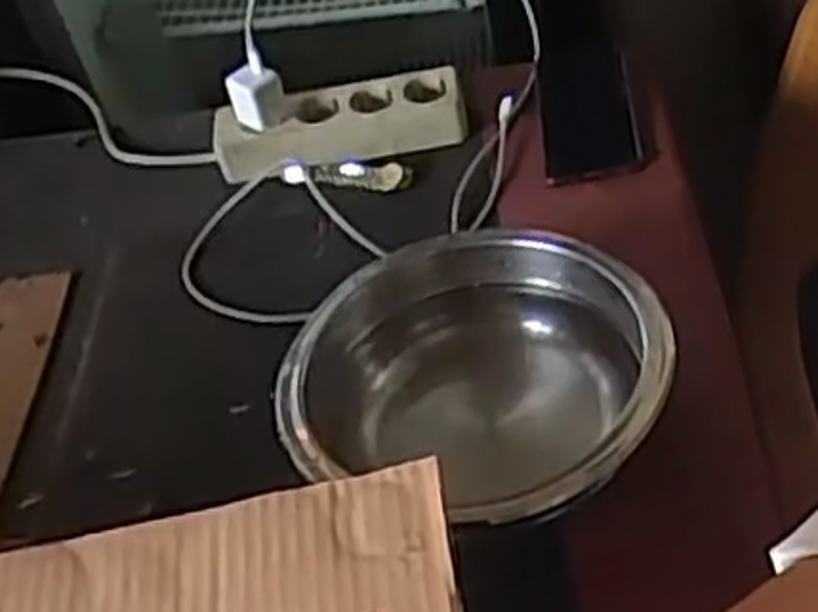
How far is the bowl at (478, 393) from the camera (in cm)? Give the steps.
Edge pixels: (276, 375), (673, 375)
Real span ≈ 23.9 cm
Span in the image = 673 - 276 = 397 px
Focal length ≈ 1200 px
Depth = focal length · real span / span in the image = 1200 · 23.9 / 397 = 72.2 cm
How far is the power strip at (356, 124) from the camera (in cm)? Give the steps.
Edge pixels: (213, 147), (463, 103)
Real span ≈ 20.6 cm
Span in the image = √((463 - 213)² + (147 - 103)²) = 254 px
Depth = focal length · real span / span in the image = 1200 · 20.6 / 254 = 97.3 cm
